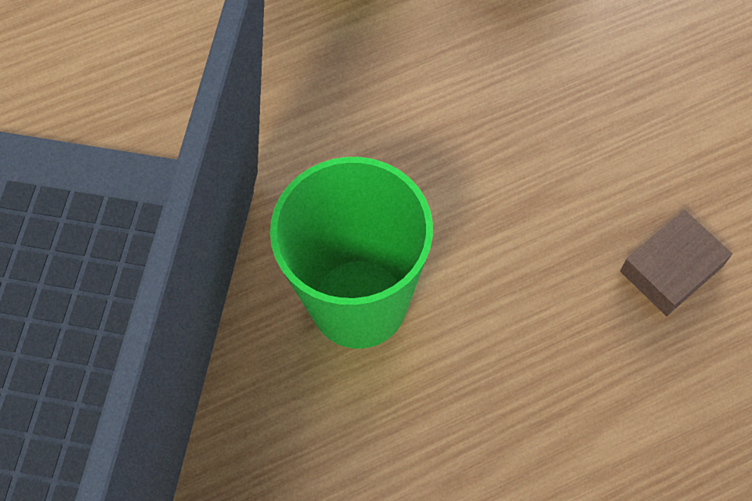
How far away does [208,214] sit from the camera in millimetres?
390

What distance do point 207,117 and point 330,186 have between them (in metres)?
0.139

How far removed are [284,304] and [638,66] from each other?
0.245m

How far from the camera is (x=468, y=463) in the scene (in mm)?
504

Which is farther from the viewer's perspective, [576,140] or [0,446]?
[576,140]

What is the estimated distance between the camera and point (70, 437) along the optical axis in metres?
0.500

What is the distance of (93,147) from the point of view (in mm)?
566

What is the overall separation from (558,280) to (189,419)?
20.1cm

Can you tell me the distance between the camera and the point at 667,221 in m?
0.554

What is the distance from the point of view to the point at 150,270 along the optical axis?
12.78 inches

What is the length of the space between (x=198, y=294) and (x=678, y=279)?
0.815ft

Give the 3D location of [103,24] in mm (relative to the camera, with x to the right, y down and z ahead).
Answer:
(-162, -134, 613)

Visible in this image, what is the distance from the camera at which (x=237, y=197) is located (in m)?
0.484

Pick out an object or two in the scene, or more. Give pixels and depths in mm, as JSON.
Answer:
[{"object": "block", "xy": [675, 262], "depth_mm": 526}]

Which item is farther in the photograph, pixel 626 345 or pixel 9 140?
pixel 9 140

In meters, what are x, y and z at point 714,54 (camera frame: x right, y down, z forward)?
(0.195, -0.113, 0.595)

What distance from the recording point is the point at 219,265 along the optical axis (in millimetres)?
472

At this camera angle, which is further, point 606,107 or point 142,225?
point 606,107
